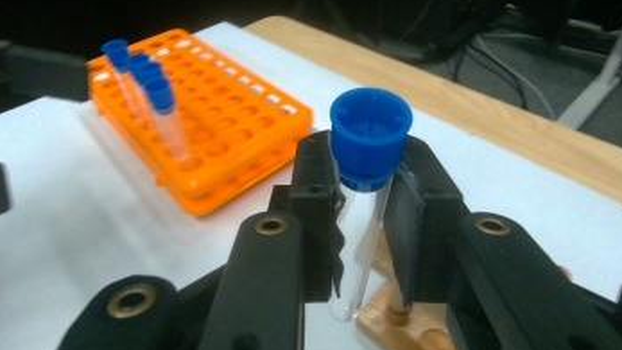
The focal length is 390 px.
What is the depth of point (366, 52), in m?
0.533
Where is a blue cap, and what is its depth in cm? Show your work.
Position in the image: (371, 115)
Edge pixels: (371, 88), (371, 189)
Size in pixels = 189 − 88 = 101 px
True size ≈ 2.1 cm
Depth = focal length × true size ÷ size in pixels = 390 × 2.1 ÷ 101 = 8.1 cm
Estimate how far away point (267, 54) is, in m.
0.498
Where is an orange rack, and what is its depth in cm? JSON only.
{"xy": [246, 122], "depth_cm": 31.7}
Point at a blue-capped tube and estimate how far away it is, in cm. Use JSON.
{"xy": [158, 90], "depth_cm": 22.9}
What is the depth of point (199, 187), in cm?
27.1
